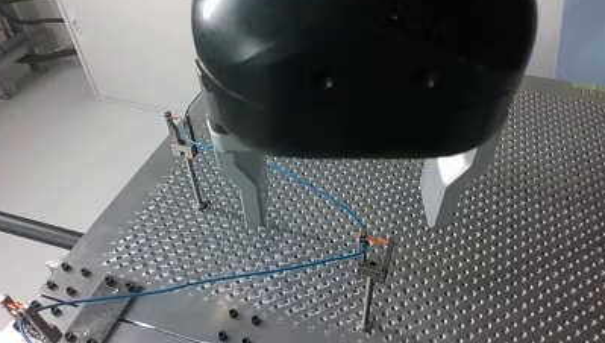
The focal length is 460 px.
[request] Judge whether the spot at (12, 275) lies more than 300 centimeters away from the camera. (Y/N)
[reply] N.
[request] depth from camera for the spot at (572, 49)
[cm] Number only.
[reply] 107.9
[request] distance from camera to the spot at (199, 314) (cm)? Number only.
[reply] 56.3
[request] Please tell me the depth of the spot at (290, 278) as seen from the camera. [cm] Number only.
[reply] 59.9
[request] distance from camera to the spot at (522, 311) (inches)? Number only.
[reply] 21.9
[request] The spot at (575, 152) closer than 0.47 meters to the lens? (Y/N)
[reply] N.
